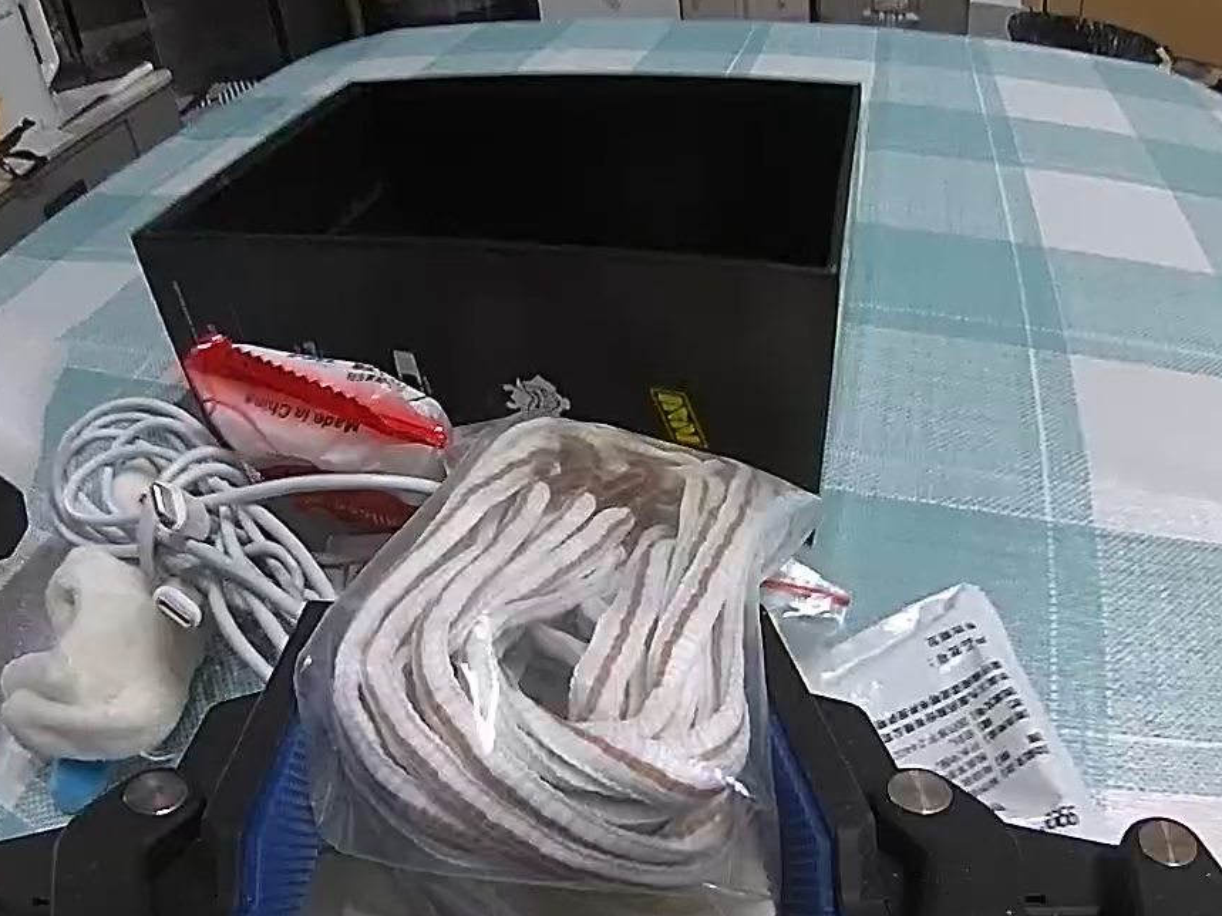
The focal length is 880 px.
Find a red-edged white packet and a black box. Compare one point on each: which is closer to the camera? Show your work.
Red-edged white packet: at (292, 411), depth ≈ 16.7 cm
Black box: at (474, 199), depth ≈ 29.9 cm
Compare the depths: 16.7 < 29.9
Closer to the camera: red-edged white packet
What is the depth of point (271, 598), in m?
0.153
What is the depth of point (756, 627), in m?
0.104
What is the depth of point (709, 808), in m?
0.087
